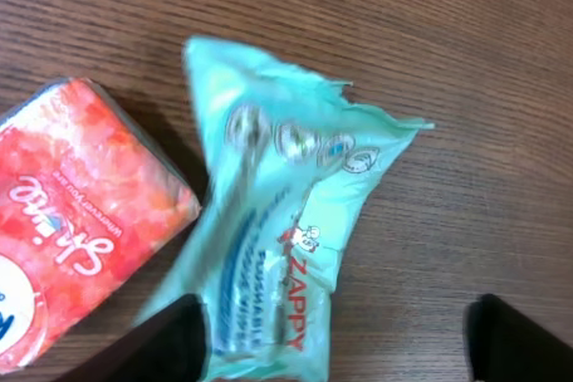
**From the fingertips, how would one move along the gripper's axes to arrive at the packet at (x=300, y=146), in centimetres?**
1.2 centimetres left; 2.5 centimetres up; 4.2 centimetres forward

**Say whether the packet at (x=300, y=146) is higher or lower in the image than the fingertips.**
higher

